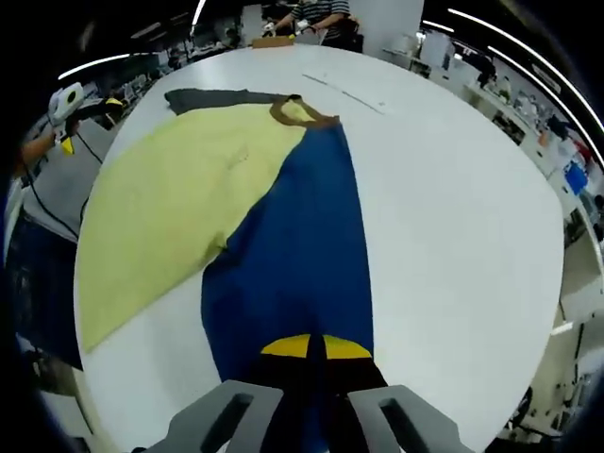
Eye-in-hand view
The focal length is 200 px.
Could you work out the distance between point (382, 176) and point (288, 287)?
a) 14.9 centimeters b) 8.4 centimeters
a
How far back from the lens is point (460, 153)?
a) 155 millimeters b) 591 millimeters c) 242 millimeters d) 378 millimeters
c
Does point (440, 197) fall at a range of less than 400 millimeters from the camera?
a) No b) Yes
b
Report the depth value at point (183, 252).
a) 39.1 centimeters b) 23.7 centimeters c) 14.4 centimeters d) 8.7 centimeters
c
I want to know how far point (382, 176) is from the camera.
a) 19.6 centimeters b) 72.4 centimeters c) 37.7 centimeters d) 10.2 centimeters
a
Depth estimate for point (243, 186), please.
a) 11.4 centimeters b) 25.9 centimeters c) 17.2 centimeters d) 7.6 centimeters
c
